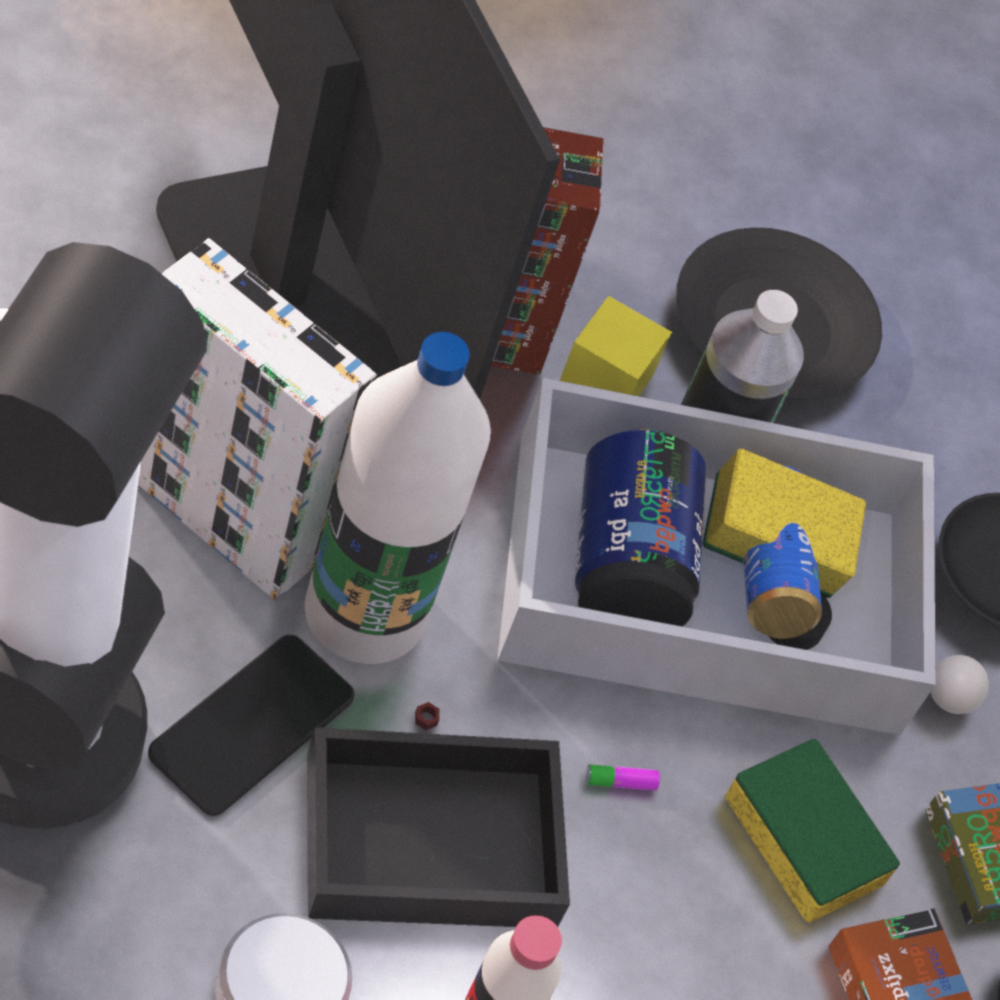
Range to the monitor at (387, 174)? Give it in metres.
1.75 meters
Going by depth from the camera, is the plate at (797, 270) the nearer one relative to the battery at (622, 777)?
nope
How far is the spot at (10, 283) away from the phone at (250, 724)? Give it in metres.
0.41 meters
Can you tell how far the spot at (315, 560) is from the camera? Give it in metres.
1.78 meters
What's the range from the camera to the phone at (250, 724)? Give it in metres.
1.75 meters
